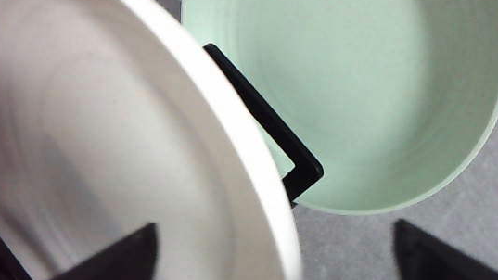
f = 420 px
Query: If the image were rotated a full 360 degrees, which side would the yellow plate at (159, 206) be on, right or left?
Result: Left
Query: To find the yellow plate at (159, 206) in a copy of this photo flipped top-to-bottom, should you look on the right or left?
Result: Left
